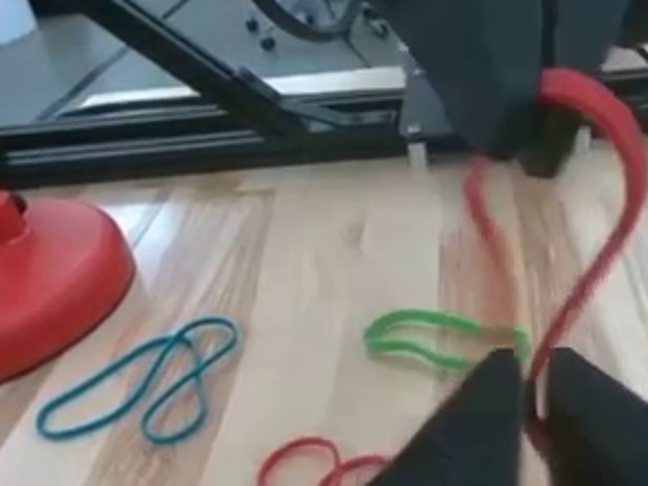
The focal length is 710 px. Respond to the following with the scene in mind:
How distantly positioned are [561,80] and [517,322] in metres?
0.253

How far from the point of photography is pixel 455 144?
462 mm

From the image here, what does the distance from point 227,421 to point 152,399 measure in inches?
1.59

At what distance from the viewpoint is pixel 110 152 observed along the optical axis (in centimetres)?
52.7

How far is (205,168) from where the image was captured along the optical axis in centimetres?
51.1

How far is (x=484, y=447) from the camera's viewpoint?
2.78 inches

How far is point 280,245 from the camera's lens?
1.358ft

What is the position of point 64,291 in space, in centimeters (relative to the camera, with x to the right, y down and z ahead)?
(-12.1, 2.3, 37.1)

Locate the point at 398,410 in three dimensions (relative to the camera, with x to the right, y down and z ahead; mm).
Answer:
(31, 67, 287)

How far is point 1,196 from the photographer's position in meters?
0.409

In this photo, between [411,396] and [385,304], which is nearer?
[411,396]

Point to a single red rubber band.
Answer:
[589,203]

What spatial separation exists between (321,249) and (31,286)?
141mm

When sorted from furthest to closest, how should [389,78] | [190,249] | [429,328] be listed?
[389,78] > [190,249] > [429,328]

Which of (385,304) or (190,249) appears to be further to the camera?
(190,249)

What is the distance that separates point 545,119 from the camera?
78 millimetres

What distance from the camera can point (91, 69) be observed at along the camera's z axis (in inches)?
143.29

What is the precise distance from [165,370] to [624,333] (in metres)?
0.205
